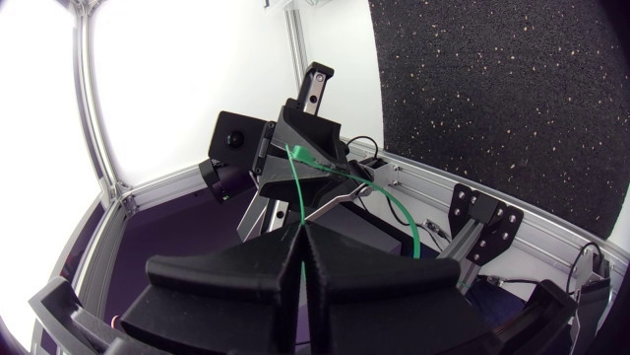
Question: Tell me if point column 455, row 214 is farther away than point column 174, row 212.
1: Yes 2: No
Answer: 2

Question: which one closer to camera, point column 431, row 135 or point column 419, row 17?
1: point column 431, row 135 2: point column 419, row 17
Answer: 2

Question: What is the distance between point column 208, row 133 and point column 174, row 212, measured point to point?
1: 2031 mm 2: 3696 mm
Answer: 1

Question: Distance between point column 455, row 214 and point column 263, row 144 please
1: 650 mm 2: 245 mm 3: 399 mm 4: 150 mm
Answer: 3

